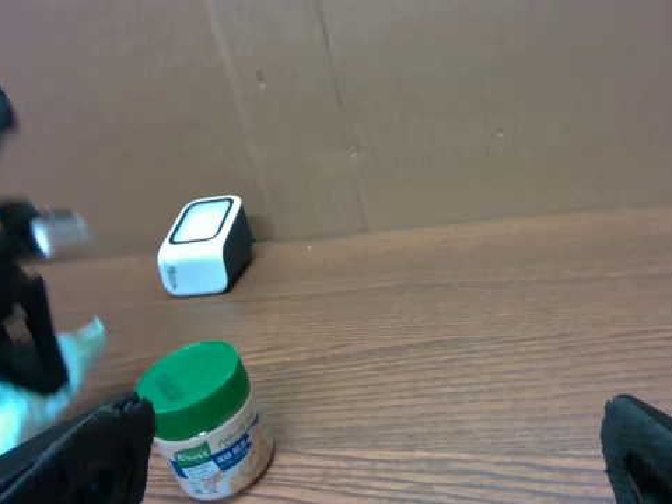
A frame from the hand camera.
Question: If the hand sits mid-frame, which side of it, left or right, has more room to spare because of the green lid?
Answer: right

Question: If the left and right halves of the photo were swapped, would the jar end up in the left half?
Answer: no

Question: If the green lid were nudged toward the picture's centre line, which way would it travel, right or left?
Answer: right

